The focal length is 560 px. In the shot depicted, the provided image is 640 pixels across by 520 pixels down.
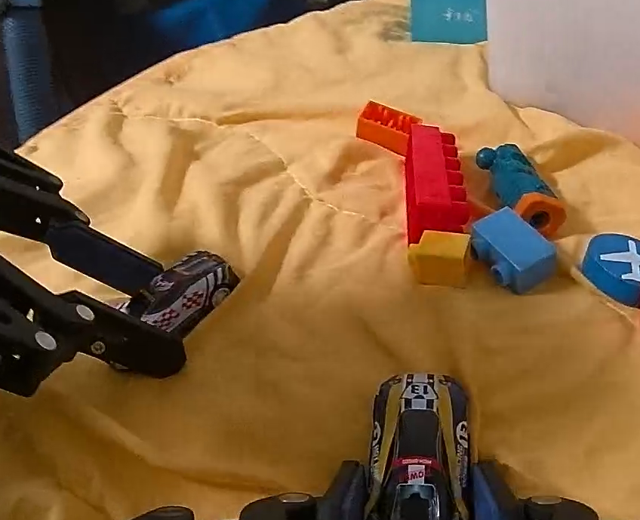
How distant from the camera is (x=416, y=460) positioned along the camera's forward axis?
0.119 metres

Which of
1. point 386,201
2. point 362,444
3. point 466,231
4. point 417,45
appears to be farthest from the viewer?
point 417,45

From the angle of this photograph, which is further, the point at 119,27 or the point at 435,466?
the point at 119,27

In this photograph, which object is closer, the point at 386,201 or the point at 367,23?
the point at 386,201

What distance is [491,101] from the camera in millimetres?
315

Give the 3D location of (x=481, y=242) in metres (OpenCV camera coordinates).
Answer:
(0.062, -0.007, 0.212)

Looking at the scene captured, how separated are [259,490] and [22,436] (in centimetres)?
9.0

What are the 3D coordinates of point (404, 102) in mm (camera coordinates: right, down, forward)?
(48, -96, 328)

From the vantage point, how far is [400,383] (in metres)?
0.146

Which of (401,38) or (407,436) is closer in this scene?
(407,436)

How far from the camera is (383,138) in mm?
283

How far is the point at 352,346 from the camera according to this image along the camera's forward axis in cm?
19.6

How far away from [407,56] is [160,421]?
0.309 m

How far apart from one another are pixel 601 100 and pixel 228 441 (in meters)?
0.253

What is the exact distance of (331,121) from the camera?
0.319 meters

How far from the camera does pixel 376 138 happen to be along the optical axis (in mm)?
284

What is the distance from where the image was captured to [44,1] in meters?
0.488

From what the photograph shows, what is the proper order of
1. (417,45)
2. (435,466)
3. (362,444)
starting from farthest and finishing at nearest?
(417,45)
(362,444)
(435,466)

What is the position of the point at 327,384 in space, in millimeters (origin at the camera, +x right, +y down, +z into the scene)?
(2, 41, 184)

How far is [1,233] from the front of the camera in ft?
0.938

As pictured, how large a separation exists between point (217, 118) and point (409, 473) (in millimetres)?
281

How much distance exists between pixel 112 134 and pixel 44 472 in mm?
257

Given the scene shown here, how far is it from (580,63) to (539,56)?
0.090 ft
